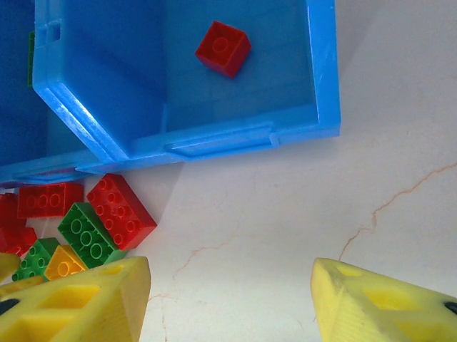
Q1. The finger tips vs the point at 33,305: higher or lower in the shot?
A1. higher

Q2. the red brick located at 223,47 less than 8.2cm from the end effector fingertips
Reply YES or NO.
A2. NO

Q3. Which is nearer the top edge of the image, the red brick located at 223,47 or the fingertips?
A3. the red brick located at 223,47

